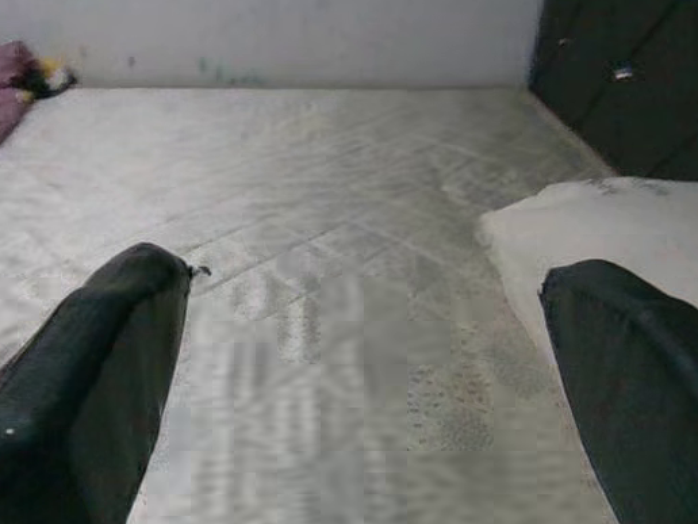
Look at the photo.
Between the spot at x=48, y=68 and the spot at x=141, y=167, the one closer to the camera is the spot at x=141, y=167.
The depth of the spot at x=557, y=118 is 49.5 inches.
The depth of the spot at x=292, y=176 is 40.0 inches.
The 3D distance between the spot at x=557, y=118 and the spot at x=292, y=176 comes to 25.2 inches.
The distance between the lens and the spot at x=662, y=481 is 2.9 inches.
